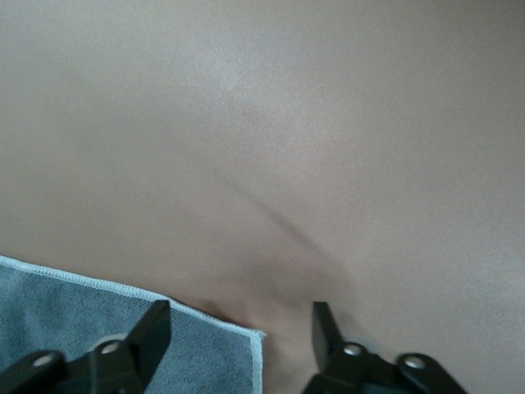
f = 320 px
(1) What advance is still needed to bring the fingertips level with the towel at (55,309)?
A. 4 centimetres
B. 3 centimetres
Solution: A
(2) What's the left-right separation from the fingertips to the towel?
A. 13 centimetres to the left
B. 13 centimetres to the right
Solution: A
